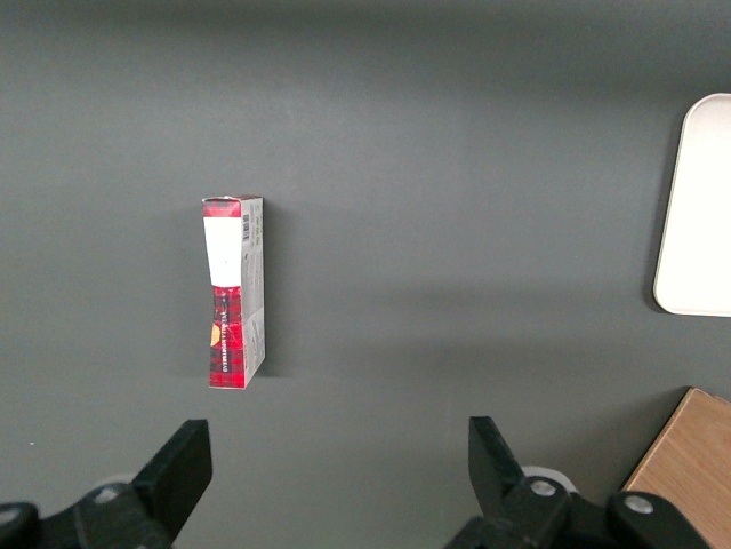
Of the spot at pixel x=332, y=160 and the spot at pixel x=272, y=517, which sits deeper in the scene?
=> spot at pixel x=272, y=517
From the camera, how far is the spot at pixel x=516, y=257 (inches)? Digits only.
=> 21.3
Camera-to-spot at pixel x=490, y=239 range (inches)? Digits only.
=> 21.1
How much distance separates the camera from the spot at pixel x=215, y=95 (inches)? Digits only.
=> 19.7
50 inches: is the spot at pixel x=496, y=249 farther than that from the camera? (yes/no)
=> No.
